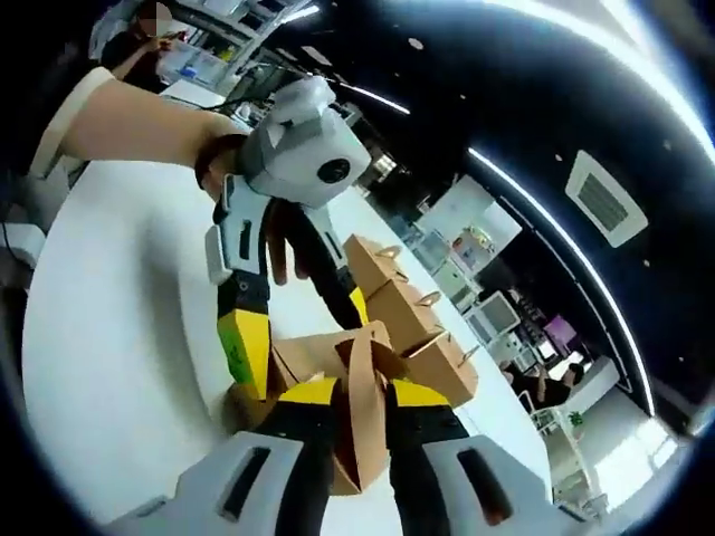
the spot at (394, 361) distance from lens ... 13 cm
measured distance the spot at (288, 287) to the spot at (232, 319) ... 19 cm
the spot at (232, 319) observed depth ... 10 cm
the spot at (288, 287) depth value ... 29 cm
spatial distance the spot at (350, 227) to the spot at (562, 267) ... 548 cm
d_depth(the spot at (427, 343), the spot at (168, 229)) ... 11 cm
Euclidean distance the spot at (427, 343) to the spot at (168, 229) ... 35 cm
